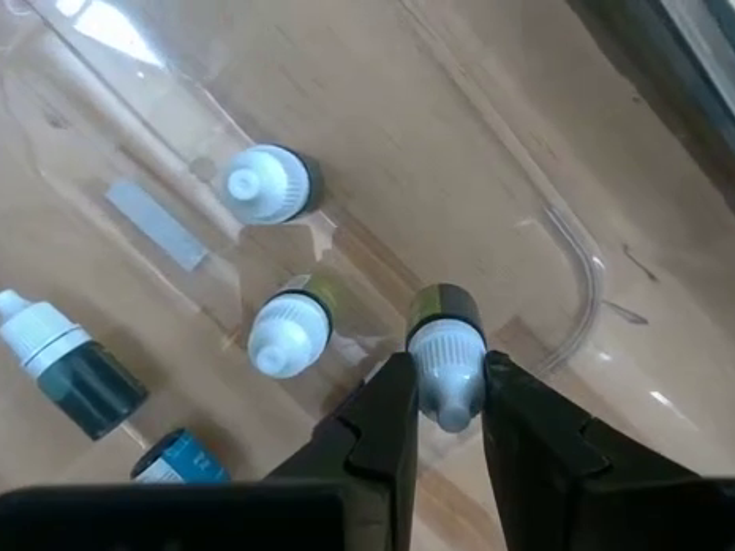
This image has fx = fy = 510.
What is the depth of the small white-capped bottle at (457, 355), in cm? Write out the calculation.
Real size ≈ 1.5 cm
Opposite edges: (417, 365), (486, 349)
Size in pixels = √((486 - 417)² + (365 - 349)²) = 71 px
Distance = focal length × real size / size in pixels = 510 × 1.5 / 71 = 10.8 cm
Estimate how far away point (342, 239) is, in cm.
15.1
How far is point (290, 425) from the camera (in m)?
0.162
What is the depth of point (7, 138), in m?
0.145
